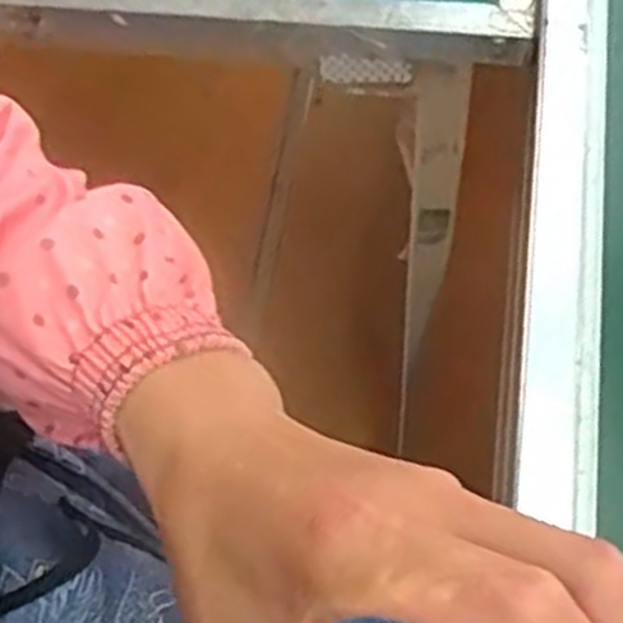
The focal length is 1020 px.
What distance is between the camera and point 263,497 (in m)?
0.259

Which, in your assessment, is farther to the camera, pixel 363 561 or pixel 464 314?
pixel 464 314

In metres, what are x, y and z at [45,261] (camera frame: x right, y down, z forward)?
(-0.084, -0.015, 0.323)

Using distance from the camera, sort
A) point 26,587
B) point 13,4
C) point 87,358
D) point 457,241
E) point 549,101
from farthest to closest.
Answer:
point 457,241 > point 13,4 > point 549,101 > point 26,587 > point 87,358

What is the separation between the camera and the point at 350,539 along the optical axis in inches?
9.13

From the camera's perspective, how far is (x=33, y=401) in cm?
34.5

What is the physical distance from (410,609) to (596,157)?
0.287m

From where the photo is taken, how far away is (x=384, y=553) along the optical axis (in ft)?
0.749

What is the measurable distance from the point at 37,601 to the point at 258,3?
12.42 inches

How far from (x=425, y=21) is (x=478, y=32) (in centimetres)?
2.7

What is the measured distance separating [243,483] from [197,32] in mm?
346

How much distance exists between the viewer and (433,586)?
22.2 centimetres

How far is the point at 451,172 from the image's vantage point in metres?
0.641

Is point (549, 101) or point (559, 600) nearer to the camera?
point (559, 600)

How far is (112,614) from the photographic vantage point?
1.373ft

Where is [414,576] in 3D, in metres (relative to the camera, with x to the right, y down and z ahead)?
(0.023, 0.060, 0.224)

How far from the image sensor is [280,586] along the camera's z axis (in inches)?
9.83

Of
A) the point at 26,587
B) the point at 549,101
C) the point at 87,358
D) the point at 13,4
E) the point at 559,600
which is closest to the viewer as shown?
the point at 559,600

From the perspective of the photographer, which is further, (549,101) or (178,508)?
(549,101)

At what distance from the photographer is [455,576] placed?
0.221m

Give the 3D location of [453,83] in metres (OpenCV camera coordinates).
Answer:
(0.079, -0.126, 0.576)

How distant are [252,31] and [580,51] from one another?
0.168 metres

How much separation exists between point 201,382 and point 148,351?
0.063 ft
